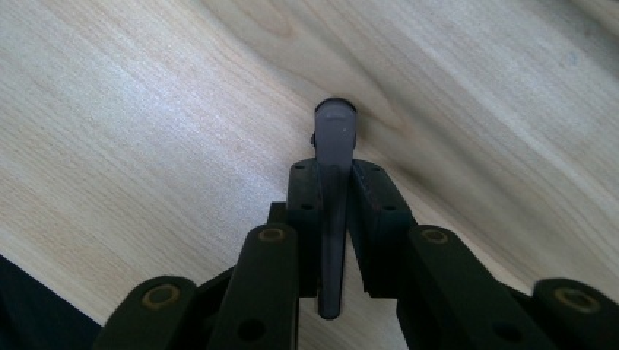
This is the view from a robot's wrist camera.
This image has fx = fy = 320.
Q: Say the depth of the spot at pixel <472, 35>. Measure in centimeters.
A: About 9.8 centimeters
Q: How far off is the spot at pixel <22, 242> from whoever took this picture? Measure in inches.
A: About 4.9 inches
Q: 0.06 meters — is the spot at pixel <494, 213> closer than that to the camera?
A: No
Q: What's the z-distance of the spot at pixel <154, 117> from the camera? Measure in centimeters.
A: About 11.1 centimeters
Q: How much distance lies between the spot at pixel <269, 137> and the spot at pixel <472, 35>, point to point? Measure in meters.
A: About 0.072 meters
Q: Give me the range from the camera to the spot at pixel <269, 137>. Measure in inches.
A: About 4.3 inches
